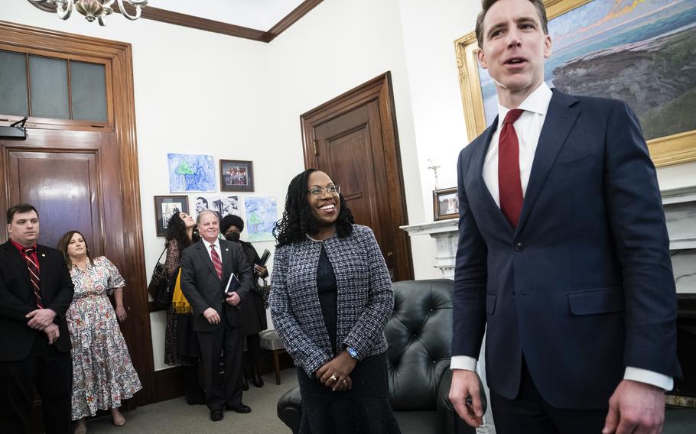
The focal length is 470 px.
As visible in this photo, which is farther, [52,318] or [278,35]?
[278,35]

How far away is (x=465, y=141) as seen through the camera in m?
3.07

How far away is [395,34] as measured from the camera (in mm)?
3889

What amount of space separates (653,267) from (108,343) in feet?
12.4

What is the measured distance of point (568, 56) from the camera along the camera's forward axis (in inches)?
101

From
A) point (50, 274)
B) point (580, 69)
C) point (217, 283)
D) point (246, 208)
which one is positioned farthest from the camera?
point (246, 208)

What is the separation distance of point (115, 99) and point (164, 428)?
2.90m

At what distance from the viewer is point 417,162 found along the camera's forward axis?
12.4ft

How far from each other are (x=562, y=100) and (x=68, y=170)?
13.9 ft

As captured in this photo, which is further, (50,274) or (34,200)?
(34,200)

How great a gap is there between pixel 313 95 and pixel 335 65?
0.42 meters

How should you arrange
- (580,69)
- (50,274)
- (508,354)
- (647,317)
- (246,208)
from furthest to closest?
(246,208), (50,274), (580,69), (508,354), (647,317)

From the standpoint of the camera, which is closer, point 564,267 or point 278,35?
point 564,267

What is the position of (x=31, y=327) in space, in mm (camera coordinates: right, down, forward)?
(-1886, 659, 2787)

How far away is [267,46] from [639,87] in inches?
161

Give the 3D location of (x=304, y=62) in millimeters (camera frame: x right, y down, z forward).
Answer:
(-450, -1613, 4867)

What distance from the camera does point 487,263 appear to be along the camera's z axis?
1012 mm

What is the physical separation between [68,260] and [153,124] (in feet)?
5.02

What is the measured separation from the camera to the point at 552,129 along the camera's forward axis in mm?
877

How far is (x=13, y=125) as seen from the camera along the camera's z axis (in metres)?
3.78

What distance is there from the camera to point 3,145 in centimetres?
376

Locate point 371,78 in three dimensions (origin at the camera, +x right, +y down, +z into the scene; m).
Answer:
(0.21, -1.23, 4.14)

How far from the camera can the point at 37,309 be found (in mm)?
2818
